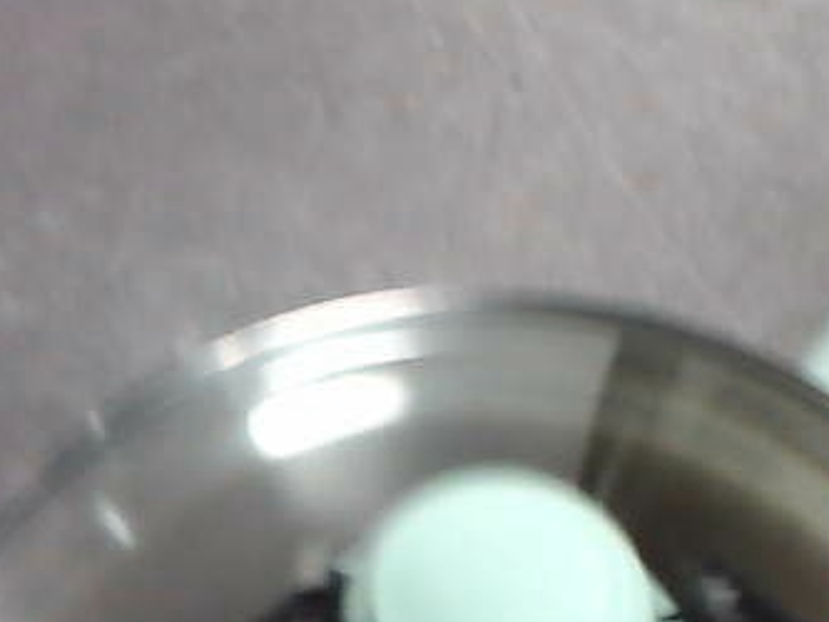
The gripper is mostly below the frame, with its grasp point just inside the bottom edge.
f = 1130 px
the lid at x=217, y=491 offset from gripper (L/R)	Left 4.8 centimeters.
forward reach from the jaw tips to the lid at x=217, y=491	5.2 centimeters.
